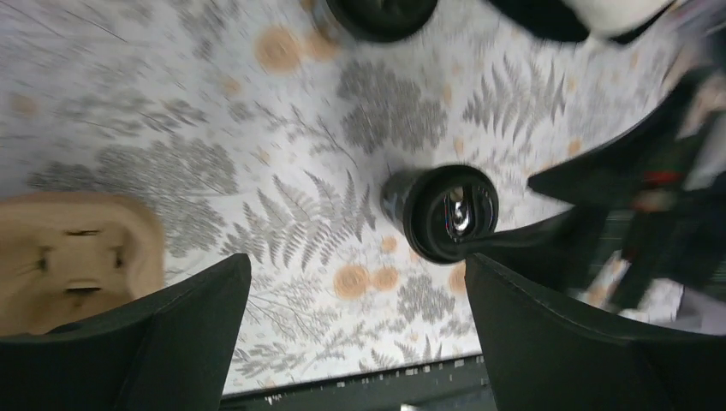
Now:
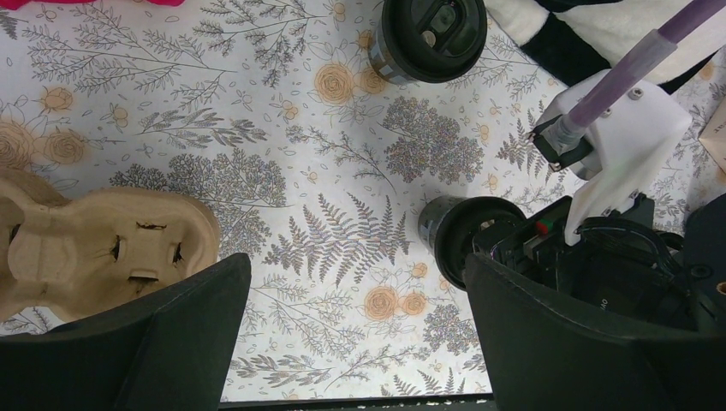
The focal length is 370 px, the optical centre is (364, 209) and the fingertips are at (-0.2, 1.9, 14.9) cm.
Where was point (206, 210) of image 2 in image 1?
[144, 208]
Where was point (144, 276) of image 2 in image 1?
[83, 286]
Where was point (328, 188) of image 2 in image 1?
[283, 169]
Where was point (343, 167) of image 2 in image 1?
[297, 144]
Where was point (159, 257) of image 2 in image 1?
[98, 264]
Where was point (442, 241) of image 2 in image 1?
[411, 215]
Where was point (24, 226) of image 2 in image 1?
out of view
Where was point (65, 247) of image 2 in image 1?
out of view
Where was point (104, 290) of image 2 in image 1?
[38, 307]
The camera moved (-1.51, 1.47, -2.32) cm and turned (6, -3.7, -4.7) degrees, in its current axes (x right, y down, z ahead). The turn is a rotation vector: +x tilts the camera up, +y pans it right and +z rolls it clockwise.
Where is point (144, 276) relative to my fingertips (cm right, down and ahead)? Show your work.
Match in image 1: (83, 286)
Lens distortion: small
Corrected for the turn = (83, 286) rotated by (-6, 3.7, 4.7) degrees = (106, 301)
Disparity in x = 106 - 144 = -38 px
Pixels from centre = 106 - 364 = -258 px
Depth = (focal length * move right - pixels from centre * move ahead) / disparity = (370 * (-1.51) - (-258) * (-2.32)) / (-38) = (-558.7 - 598.56) / (-38) = -1157.26 / (-38) = 30.5 cm
Right of the camera ≈ -18.4 cm
Down from the camera ≈ 5.6 cm
From the fingertips = (right, down, depth) - fingertips = (-18.4, 5.6, 30.5) - (-0.2, 1.9, 14.9) = (-18.2, 3.7, 15.6) cm
Between the fingers? no
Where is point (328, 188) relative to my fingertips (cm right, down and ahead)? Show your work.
Match in image 1: (283, 169)
Lens distortion: small
Corrected for the turn = (283, 169) rotated by (-6, 3.7, 4.7) degrees = (310, 203)
Disparity in x = 310 - 328 = -18 px
Pixels from centre = 310 - 364 = -54 px
Depth = (focal length * move right - pixels from centre * move ahead) / disparity = (370 * (-1.51) - (-54) * (-2.32)) / (-18) = (-558.7 - 125.28) / (-18) = -683.98 / (-18) = 38.0 cm
Right of the camera = (x - centre x) * depth / focal length = (328 - 364) * 38.0 / 370 = -3.7 cm
Down from the camera = (y - centre y) * depth / focal length = (188 - 209) * 38.0 / 370 = -2.2 cm
From the fingertips = (right, down, depth) - fingertips = (-3.7, -2.2, 38.0) - (-0.2, 1.9, 14.9) = (-3.5, -4.1, 23.1) cm
Between the fingers? no
